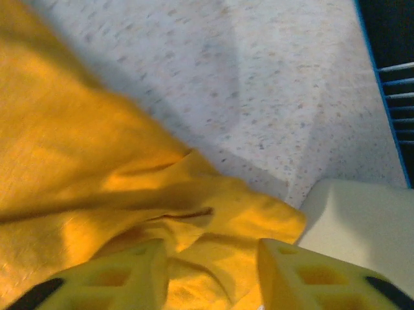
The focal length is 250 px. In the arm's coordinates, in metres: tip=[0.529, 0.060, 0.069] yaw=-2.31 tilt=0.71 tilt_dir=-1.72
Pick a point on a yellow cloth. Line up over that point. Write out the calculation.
Yellow cloth: pixel (97, 148)
Going straight down, the gripper lands at: (181, 232)
Offset right in the image ≈ -0.032 m
Offset up in the image ≈ 0.038 m
Image right, in the arm's axes = (cos(yaw), sin(yaw)) = (cos(-2.31), sin(-2.31)) = (-0.674, -0.739)
Image up, in the arm's axes = (-sin(yaw), cos(yaw)) = (0.739, -0.674)
Move = offset right × image right + offset up × image up = -0.032 × (-0.674, -0.739) + 0.038 × (0.739, -0.674) = (0.050, -0.002) m
Target = tip + move = (0.529, 0.060) + (0.050, -0.002) = (0.579, 0.058) m
Distance to move = √(0.050² + (-0.002)²) = 0.050 m
Lined up before the move (within 0.02 m)? 0.050 ≥ 0.02, so no
